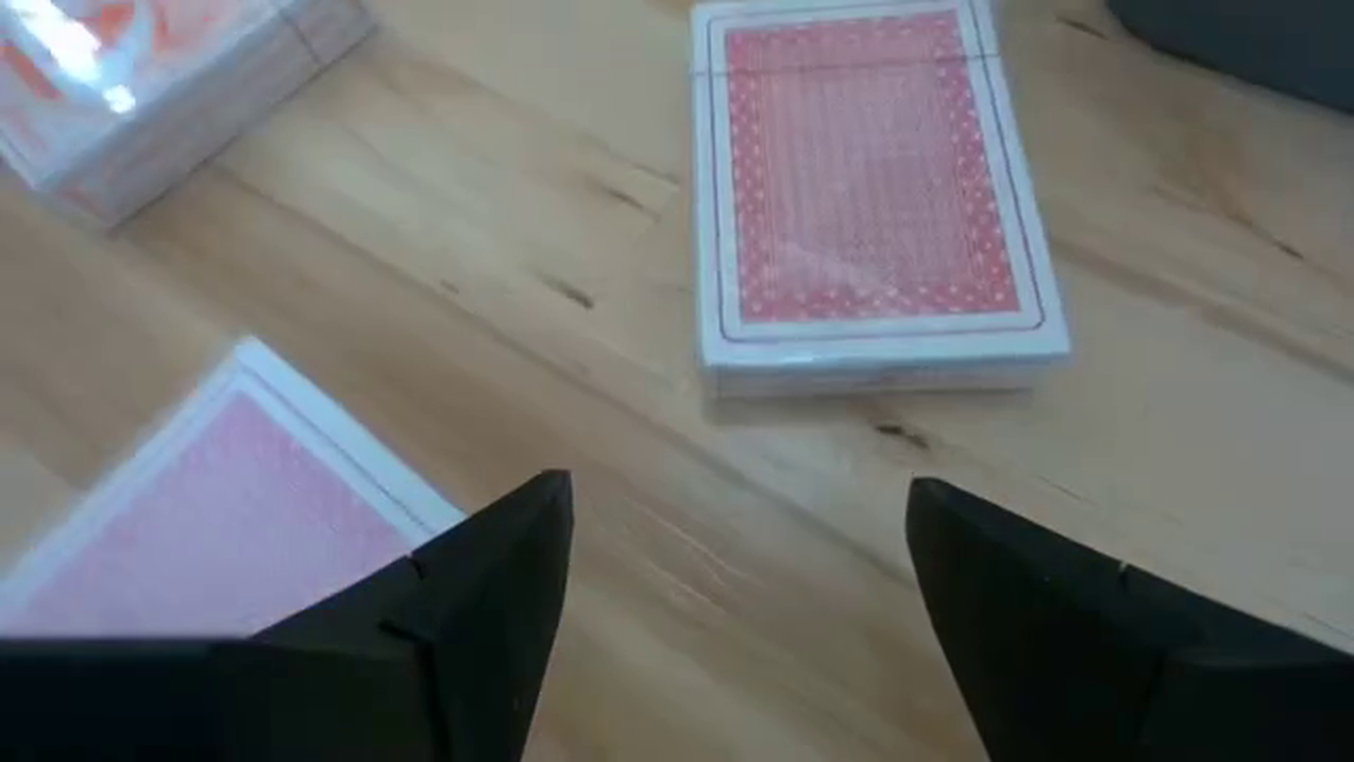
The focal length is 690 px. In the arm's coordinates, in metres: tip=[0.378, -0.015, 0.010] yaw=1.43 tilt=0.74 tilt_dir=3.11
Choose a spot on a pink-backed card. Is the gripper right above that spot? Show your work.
Pink-backed card: at (872, 250)
Spot straight below the gripper: (743, 528)
Offset right in the picture ≈ 0.027 m
Offset up in the picture ≈ 0.049 m
Picture right, in the arm's axes = (cos(yaw), sin(yaw)) = (cos(1.43), sin(1.43)) = (0.140, 0.990)
Picture up, in the arm's axes = (-sin(yaw), cos(yaw)) = (-0.990, 0.140)
Move = offset right × picture right + offset up × picture up = 0.027 × (0.140, 0.990) + 0.049 × (-0.990, 0.140) = (-0.045, 0.034) m
Goal = tip + move = (0.378, -0.015) + (-0.045, 0.034) = (0.333, 0.019) m
Length of the move = √((-0.045)² + 0.034²) = 0.056 m
Lined up (within 0.02 m)? 0.056 ≥ 0.02, so no
